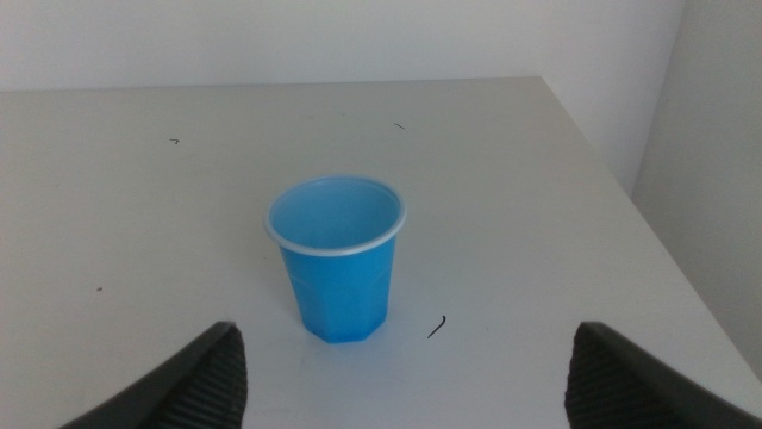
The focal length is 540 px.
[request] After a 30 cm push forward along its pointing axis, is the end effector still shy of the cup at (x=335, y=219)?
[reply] no
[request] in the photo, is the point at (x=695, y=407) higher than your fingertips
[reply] No.
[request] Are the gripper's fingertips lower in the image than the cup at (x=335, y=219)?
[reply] Yes.
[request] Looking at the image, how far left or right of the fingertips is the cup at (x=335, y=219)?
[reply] Best guess: 3.5 cm left.
